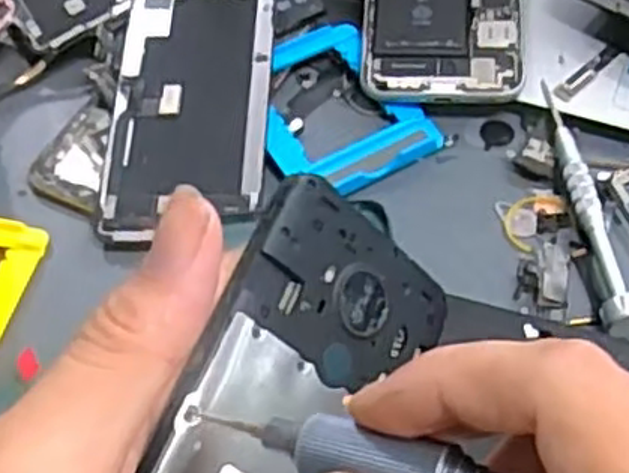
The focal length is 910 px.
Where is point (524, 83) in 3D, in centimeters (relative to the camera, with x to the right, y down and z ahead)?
(9.6, -7.0, 41.1)

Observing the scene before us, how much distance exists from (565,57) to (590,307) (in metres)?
0.132

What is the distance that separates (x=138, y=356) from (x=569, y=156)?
248mm

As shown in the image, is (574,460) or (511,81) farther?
(511,81)

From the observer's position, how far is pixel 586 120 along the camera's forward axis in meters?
0.402

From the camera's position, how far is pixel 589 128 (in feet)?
1.317

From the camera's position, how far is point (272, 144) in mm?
401

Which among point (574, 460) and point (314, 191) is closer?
point (574, 460)

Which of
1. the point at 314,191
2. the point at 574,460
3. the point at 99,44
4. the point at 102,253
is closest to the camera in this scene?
the point at 574,460

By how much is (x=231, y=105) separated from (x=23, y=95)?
0.099 meters

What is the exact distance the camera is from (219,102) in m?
0.412

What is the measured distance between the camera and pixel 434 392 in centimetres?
18.0

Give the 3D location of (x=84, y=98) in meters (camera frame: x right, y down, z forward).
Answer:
(-0.102, -0.062, 0.432)

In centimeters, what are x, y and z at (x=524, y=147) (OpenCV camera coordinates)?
(9.4, -4.0, 40.0)

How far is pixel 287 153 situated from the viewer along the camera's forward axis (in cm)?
39.9

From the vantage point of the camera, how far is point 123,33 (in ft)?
1.437

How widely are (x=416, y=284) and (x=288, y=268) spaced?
0.164 ft

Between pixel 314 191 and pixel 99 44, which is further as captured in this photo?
pixel 99 44

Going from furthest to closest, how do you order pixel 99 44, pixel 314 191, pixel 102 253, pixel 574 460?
pixel 99 44 > pixel 102 253 > pixel 314 191 > pixel 574 460

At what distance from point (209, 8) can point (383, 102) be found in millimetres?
94

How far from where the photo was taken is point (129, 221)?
1.269 feet

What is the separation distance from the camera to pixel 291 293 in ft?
0.843

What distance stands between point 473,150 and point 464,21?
0.068 metres
